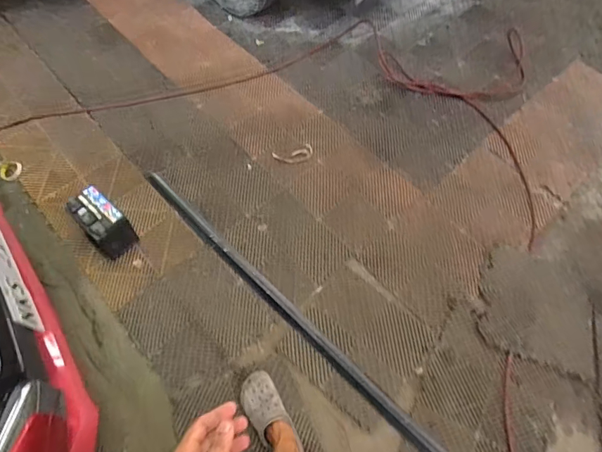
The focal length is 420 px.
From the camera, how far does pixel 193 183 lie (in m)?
1.696

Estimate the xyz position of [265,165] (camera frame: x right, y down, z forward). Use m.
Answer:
(-0.151, -0.256, 1.755)

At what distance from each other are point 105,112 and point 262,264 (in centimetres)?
102.8

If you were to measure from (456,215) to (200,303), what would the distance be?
105.0cm

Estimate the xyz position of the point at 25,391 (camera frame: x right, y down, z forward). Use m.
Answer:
(-0.554, 0.332, 0.816)

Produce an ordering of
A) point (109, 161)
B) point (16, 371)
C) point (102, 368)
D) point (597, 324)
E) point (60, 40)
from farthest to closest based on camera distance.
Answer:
point (60, 40)
point (109, 161)
point (597, 324)
point (102, 368)
point (16, 371)

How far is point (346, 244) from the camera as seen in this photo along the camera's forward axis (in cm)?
161.2

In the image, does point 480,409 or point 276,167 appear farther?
point 276,167

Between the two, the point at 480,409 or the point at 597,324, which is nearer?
the point at 480,409

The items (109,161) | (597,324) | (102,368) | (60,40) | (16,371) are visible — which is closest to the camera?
(16,371)

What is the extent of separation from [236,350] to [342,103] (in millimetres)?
1163

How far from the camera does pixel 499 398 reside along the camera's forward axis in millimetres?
1386

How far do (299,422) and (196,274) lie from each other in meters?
0.615

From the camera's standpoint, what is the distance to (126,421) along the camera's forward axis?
129.0cm

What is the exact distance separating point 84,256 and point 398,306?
1145 mm

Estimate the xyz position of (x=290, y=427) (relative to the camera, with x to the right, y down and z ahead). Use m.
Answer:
(-0.031, 0.591, 1.230)

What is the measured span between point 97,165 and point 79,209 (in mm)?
425

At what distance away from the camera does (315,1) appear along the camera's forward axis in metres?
2.261

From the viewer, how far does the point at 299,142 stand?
1815 mm

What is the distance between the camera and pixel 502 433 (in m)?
1.342

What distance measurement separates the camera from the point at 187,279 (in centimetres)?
151.7

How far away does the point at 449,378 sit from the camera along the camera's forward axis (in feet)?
4.614
